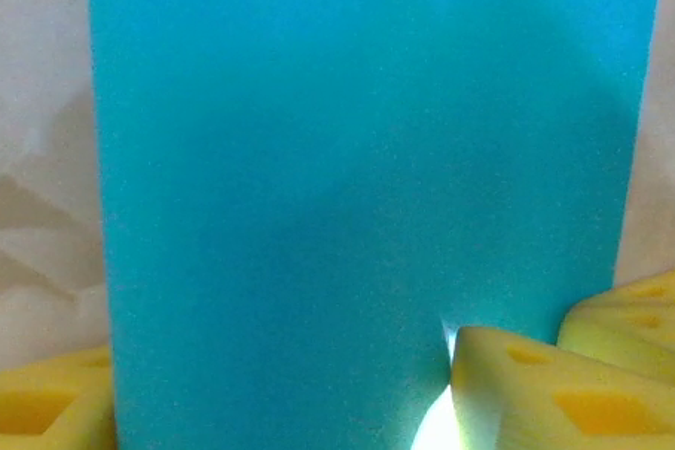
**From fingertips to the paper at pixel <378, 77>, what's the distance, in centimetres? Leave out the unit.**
4.8

